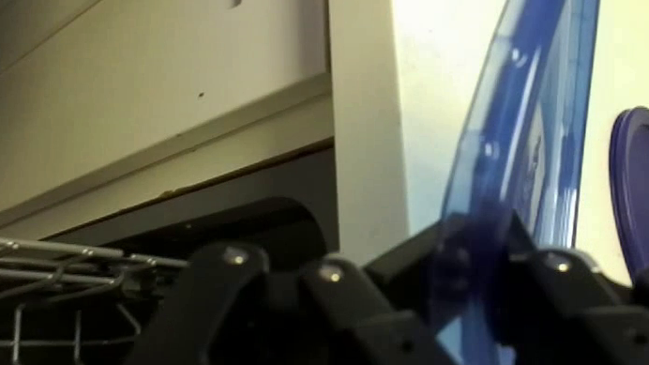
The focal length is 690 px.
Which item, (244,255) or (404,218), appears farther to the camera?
(404,218)

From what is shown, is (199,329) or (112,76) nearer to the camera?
(199,329)

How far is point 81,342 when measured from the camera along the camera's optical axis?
22.32 inches

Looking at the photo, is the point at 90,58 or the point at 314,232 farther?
the point at 90,58

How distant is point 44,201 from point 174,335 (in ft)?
1.696

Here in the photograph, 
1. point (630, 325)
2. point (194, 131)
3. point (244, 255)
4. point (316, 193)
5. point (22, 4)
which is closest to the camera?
point (630, 325)

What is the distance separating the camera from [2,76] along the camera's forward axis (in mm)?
676

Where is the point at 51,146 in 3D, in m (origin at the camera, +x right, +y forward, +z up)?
(-0.223, 0.570, 0.029)

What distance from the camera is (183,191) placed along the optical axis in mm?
468

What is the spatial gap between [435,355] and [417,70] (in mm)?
222

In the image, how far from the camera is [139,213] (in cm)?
49.6

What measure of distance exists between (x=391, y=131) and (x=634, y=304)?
175 mm

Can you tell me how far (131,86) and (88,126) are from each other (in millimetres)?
61

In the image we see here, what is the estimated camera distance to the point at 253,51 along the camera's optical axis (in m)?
0.398

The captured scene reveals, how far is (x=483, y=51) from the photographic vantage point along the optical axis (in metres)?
0.352

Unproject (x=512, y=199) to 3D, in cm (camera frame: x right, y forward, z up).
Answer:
(3.9, 14.0, -0.3)

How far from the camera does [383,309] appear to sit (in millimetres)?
115

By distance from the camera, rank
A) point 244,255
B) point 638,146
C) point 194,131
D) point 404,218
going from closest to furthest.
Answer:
1. point 244,255
2. point 404,218
3. point 194,131
4. point 638,146

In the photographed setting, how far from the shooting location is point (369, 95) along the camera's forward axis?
0.302 metres

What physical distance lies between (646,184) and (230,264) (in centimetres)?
43.8

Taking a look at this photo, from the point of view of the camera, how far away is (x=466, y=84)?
33.0 cm

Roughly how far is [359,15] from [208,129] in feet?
0.496

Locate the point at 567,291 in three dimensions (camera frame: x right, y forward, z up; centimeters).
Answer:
(4.3, 12.0, -1.9)
